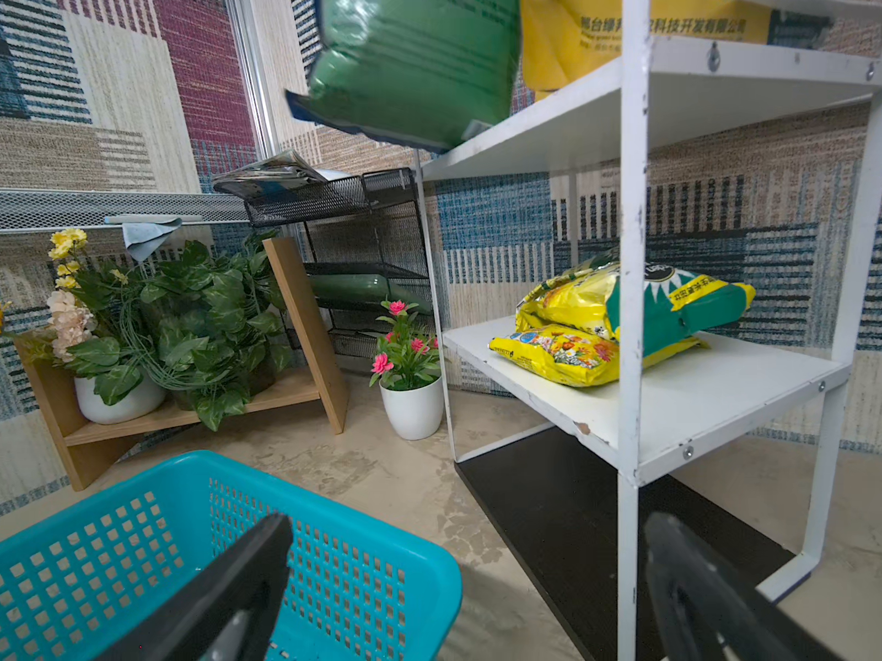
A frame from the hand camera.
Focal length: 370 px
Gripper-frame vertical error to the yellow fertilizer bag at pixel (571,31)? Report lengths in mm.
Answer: Go 129 mm up.
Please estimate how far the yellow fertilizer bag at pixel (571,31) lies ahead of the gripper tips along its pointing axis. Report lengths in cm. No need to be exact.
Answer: 17 cm.
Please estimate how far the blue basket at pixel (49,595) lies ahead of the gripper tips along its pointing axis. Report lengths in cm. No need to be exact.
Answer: 11 cm.
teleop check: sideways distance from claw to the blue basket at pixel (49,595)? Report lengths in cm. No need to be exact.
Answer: Just about 33 cm left.
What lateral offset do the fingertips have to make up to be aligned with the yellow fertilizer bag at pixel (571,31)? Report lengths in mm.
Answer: I'd say 50 mm right.
